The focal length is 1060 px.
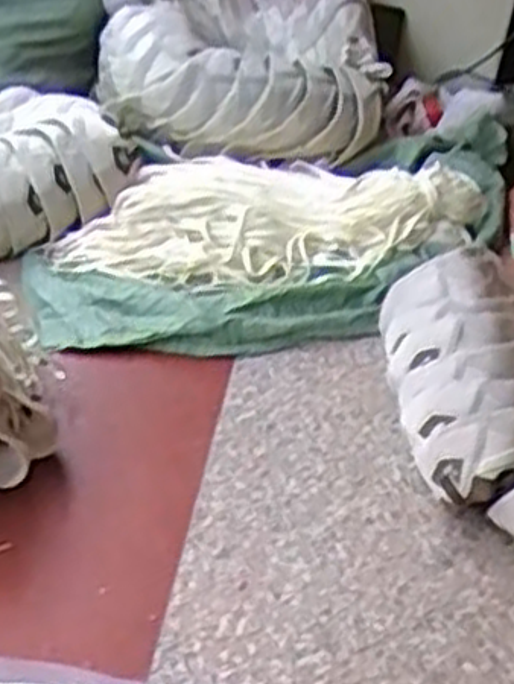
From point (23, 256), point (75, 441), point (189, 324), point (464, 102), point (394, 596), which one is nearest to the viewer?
point (394, 596)

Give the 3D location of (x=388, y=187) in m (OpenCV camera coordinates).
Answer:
(0.172, -0.200, 1.399)

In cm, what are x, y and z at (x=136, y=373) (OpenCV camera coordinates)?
(-14.3, 3.8, 125.3)

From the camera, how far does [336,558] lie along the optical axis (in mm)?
1060

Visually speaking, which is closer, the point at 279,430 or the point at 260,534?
the point at 260,534

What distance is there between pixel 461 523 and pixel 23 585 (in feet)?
1.485

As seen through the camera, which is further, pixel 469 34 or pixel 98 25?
pixel 469 34

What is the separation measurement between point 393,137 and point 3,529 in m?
0.833

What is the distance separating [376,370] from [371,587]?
0.323 metres

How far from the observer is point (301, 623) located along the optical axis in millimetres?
1003

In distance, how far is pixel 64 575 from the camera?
3.328ft

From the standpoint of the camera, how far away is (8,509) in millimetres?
1090

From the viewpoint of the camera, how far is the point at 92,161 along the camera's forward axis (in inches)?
53.40

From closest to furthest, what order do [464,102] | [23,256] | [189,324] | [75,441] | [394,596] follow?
[394,596] → [75,441] → [189,324] → [23,256] → [464,102]

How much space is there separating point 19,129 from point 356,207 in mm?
454

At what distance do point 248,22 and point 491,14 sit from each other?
398 millimetres

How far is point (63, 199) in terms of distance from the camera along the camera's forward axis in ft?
4.582

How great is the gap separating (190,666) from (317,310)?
0.508 m

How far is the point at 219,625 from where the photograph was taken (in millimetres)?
994

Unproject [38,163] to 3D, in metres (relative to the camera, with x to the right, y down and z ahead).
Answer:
(-0.273, -0.222, 1.354)

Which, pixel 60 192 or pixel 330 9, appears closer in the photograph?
pixel 60 192

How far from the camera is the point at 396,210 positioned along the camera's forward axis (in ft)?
4.516

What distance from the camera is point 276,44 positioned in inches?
62.76
